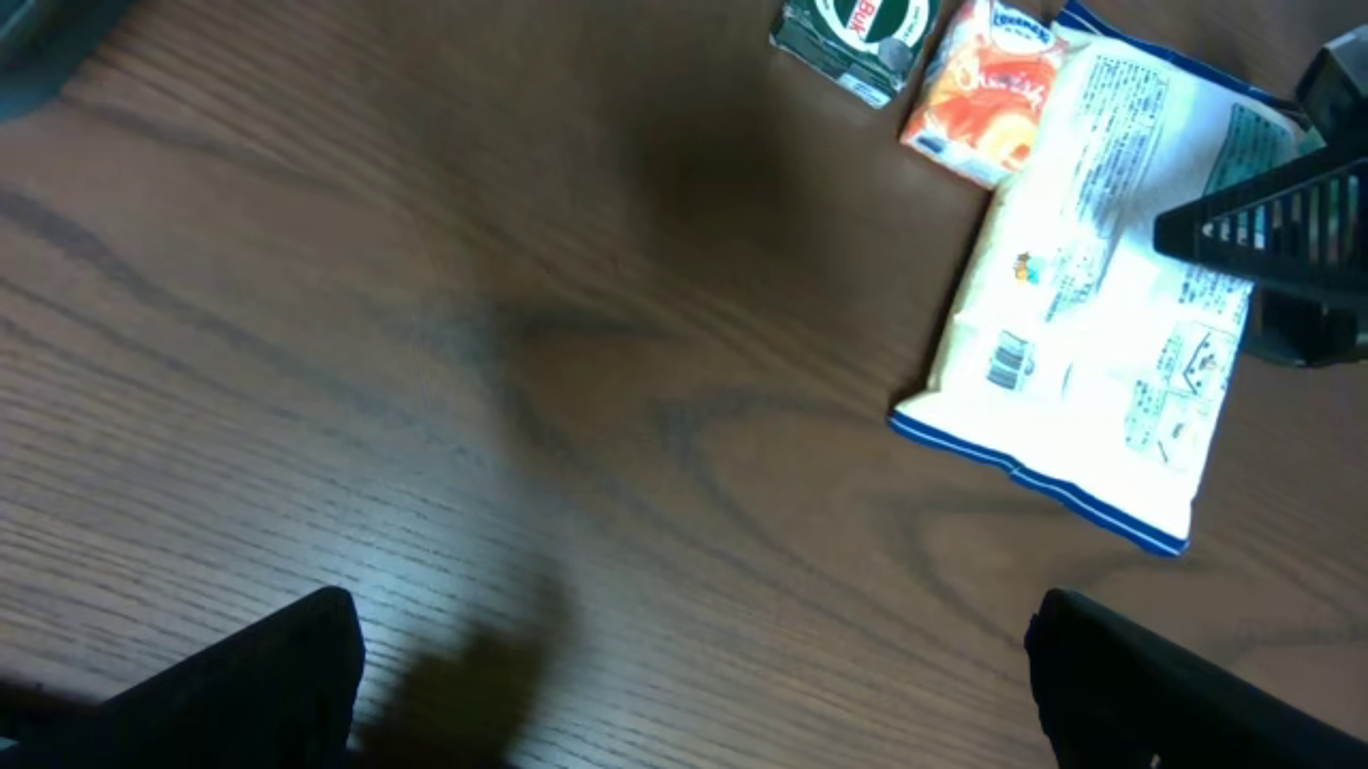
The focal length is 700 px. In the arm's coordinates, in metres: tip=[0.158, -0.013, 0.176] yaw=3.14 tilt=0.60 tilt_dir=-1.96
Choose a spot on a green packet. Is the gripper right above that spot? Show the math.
Green packet: pixel (858, 39)
Where the gripper would land: (568, 512)
Offset right in the image ≈ 0.114 m
Offset up in the image ≈ 0.198 m
Image right, in the arm's axes = (cos(yaw), sin(yaw)) = (cos(3.14), sin(3.14)) = (-1.000, 0.002)
Image up, in the arm's axes = (-sin(yaw), cos(yaw)) = (-0.002, -1.000)
Move = offset right × image right + offset up × image up = 0.114 × (-1.000, 0.002) + 0.198 × (-0.002, -1.000) = (-0.114, -0.198) m
Goal = tip + move = (0.158, -0.013) + (-0.114, -0.198) = (0.044, -0.211) m
Length of the move = √((-0.114)² + (-0.198)²) = 0.228 m
Lined up (within 0.02 m)? 0.228 ≥ 0.02, so no
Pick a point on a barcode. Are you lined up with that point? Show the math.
Barcode: pixel (1009, 355)
Where the gripper would land: (568, 512)
Offset right in the image ≈ 0.182 m
Offset up in the image ≈ 0.066 m
Image right, in the arm's axes = (cos(yaw), sin(yaw)) = (cos(3.14), sin(3.14)) = (-1.000, 0.002)
Image up, in the arm's axes = (-sin(yaw), cos(yaw)) = (-0.002, -1.000)
Move = offset right × image right + offset up × image up = 0.182 × (-1.000, 0.002) + 0.066 × (-0.002, -1.000) = (-0.182, -0.066) m
Goal = tip + move = (0.158, -0.013) + (-0.182, -0.066) = (-0.024, -0.079) m
Length of the move = √((-0.182)² + (-0.066)²) = 0.194 m
Lined up (within 0.02 m)? 0.194 ≥ 0.02, so no
